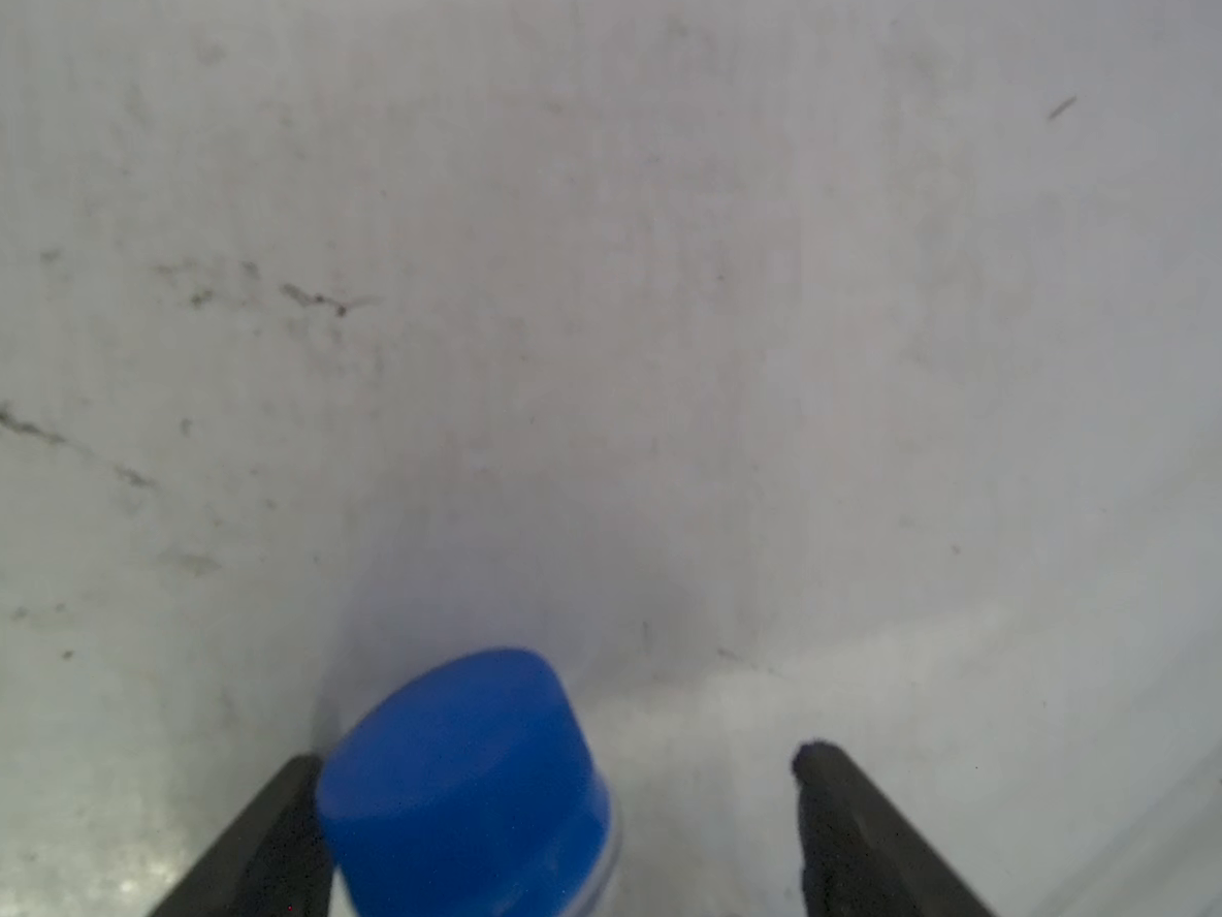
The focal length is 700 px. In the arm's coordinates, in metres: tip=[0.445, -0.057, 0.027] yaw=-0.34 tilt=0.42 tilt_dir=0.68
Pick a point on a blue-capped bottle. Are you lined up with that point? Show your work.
Blue-capped bottle: at (469, 818)
Spot straight below the gripper: (549, 784)
Offset right in the image ≈ -0.013 m
Offset up in the image ≈ 0.010 m (measured parallel to the ground, though from here the point appears below the landing spot)
Image right, in the arm's axes = (cos(yaw), sin(yaw)) = (cos(-0.34), sin(-0.34)) = (0.943, -0.333)
Image up, in the arm's axes = (-sin(yaw), cos(yaw)) = (0.333, 0.943)
Move = offset right · image right + offset up · image up = -0.013 · (0.943, -0.333) + 0.010 · (0.333, 0.943) = (-0.009, 0.014) m
New position = tip + move = (0.445, -0.057) + (-0.009, 0.014) = (0.436, -0.043) m
Length of the move = √((-0.009)² + 0.014²) = 0.017 m
Lined up (within 0.02 m)? 0.017 < 0.02, so yes
